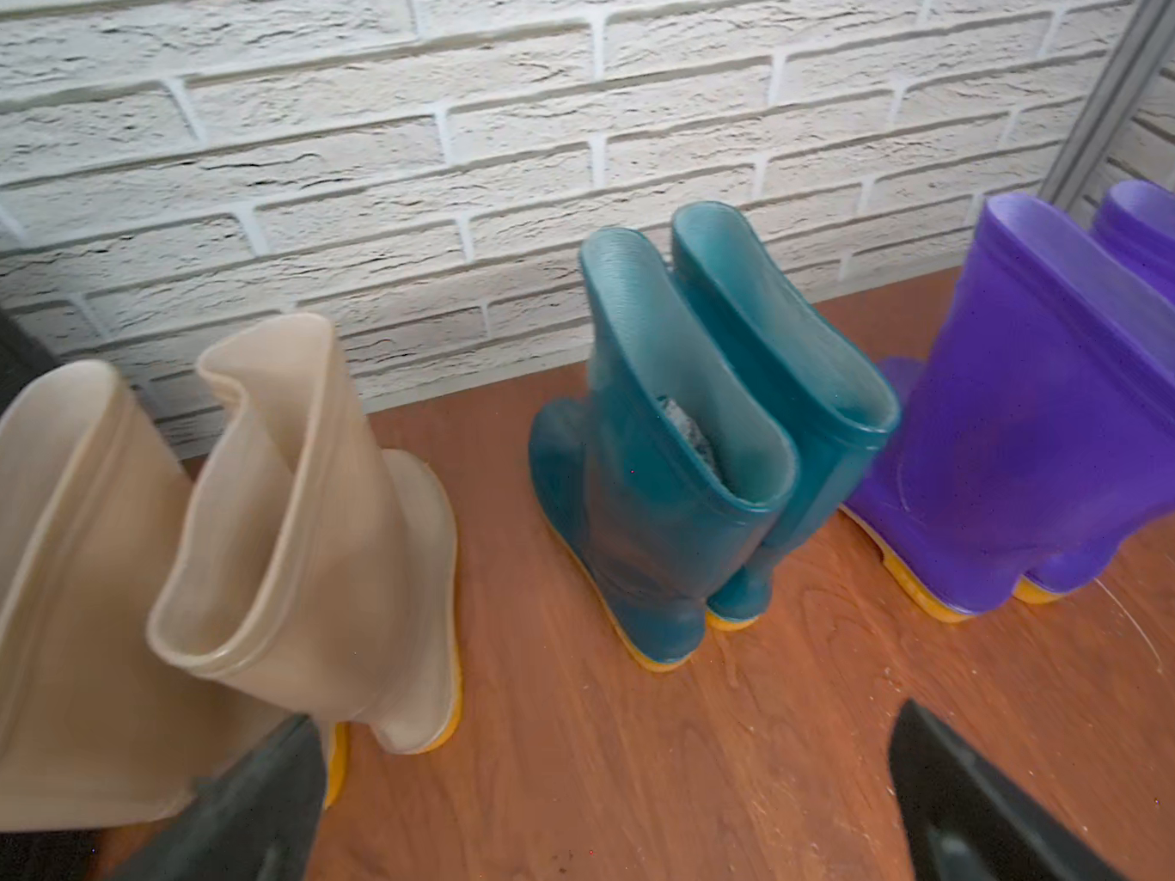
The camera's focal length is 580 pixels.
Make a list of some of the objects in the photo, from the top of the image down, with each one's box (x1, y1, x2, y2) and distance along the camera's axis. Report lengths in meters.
- teal rubber boot: [672, 202, 900, 630], 0.253 m
- teal rubber boot: [529, 228, 796, 671], 0.257 m
- beige rubber boot: [148, 314, 462, 754], 0.230 m

